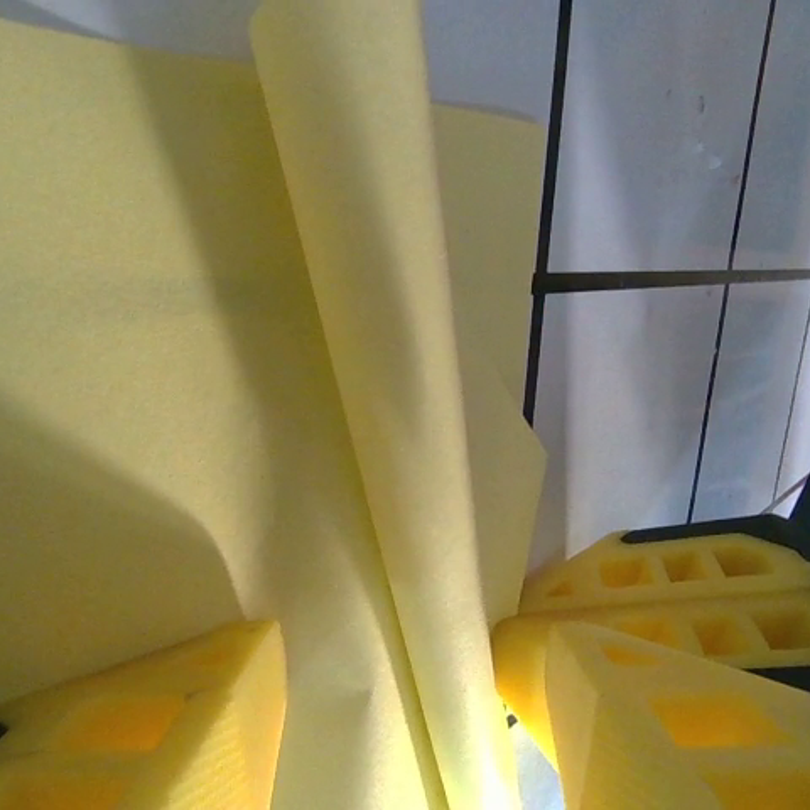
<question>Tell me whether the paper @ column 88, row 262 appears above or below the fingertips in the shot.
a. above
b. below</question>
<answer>a</answer>
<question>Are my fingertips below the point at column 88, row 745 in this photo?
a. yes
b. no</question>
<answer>b</answer>
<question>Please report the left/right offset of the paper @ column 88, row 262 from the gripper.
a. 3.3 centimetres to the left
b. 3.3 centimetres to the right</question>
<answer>a</answer>
